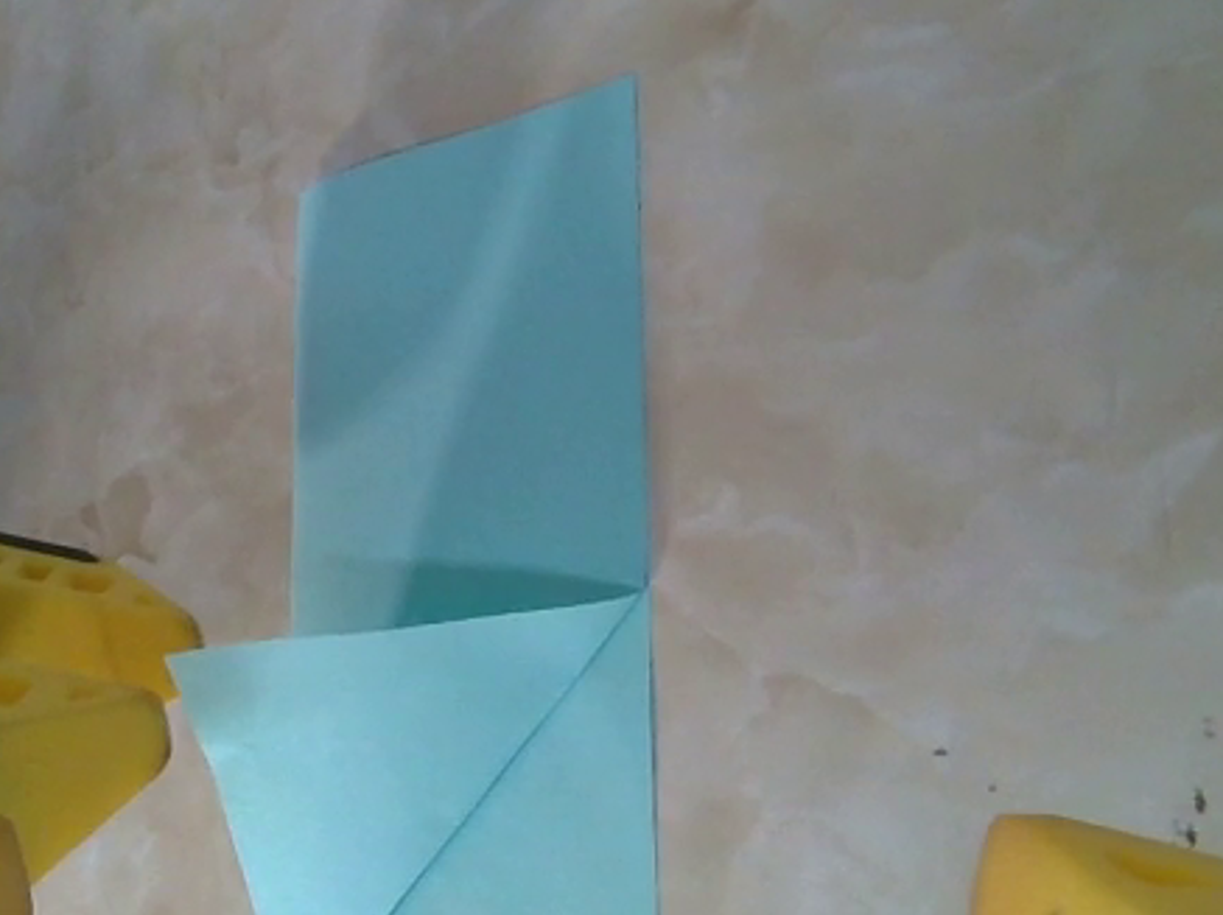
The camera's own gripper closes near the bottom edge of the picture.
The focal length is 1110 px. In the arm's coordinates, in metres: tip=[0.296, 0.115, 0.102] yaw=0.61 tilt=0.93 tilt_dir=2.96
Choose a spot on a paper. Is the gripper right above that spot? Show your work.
Paper: pixel (429, 759)
Going straight down, the gripper lands at: (931, 770)
Offset right in the picture ~ -0.102 m
Offset up in the picture ~ -0.006 m
Picture right, in the arm's axes = (cos(yaw), sin(yaw)) = (cos(0.61), sin(0.61)) = (0.820, 0.573)
Picture up, in the arm's axes = (-sin(yaw), cos(yaw)) = (-0.573, 0.820)
Move = offset right * picture right + offset up * picture up = -0.102 * (0.820, 0.573) + (-0.006) * (-0.573, 0.820) = (-0.080, -0.063) m
Goal = tip + move = (0.296, 0.115) + (-0.080, -0.063) = (0.216, 0.052) m
Distance to move = sqrt((-0.080)**2 + (-0.063)**2) = 0.102 m
Lined up (within 0.02 m)? 0.102 >= 0.02, so no
